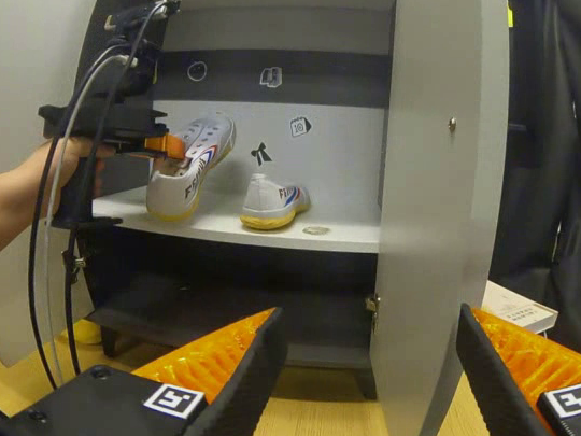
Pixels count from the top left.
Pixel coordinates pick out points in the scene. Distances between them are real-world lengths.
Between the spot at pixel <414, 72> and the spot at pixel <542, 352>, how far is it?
24.8 cm
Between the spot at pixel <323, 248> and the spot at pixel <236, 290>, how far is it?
26.4 cm
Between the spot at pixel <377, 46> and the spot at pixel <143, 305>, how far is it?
69.0 cm
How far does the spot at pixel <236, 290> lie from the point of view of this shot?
62.9 cm
